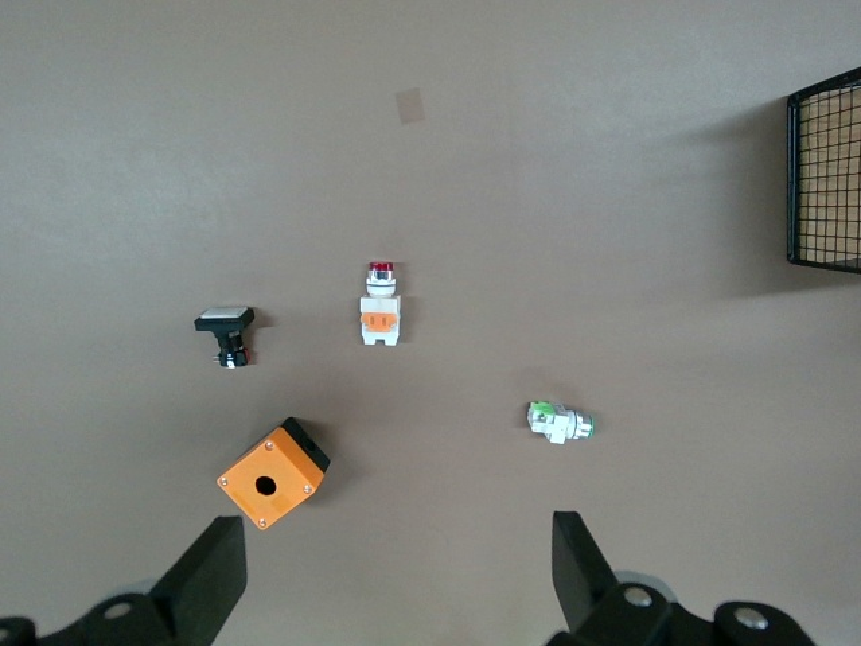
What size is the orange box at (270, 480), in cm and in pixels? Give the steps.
Physical size ≈ 9.7 cm
Opposite edges: (240, 506), (315, 443)
Size in pixels = √((315 - 240)² + (506 - 443)²) = 98 px
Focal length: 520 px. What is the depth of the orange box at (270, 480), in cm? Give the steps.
Distance = focal length × physical size / size in pixels = 520 × 9.7 / 98 = 51.5 cm
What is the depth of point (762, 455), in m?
0.555
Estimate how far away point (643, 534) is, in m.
0.583
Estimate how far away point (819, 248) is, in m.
0.497
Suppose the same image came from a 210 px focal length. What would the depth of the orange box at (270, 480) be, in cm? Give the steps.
Distance = focal length × physical size / size in pixels = 210 × 9.7 / 98 = 20.8 cm
